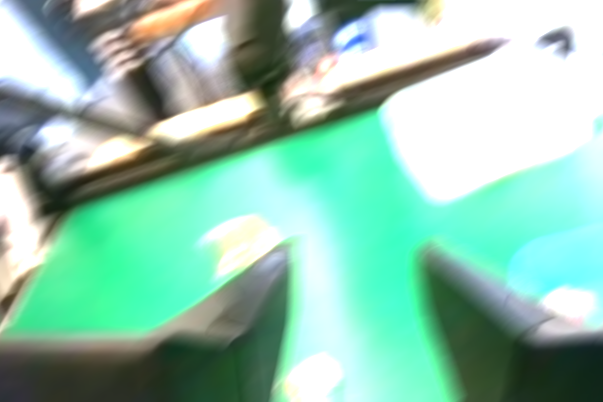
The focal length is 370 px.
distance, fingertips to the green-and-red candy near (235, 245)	30.2 centimeters
